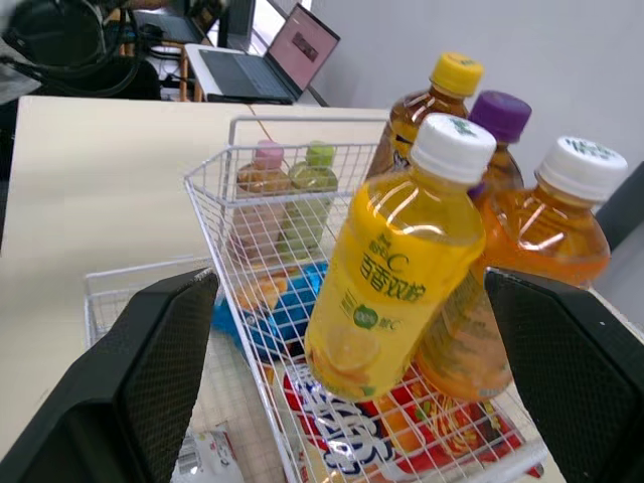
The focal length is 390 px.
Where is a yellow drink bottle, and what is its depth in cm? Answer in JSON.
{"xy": [413, 235], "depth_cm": 16.6}
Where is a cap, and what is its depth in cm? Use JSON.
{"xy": [453, 148], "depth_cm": 15.4}
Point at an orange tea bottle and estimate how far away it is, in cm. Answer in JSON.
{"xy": [541, 230], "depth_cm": 18.5}
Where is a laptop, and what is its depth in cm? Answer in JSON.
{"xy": [269, 70], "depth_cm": 134.5}
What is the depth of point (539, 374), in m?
0.08
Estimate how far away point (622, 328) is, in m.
0.07
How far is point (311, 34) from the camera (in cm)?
128.3
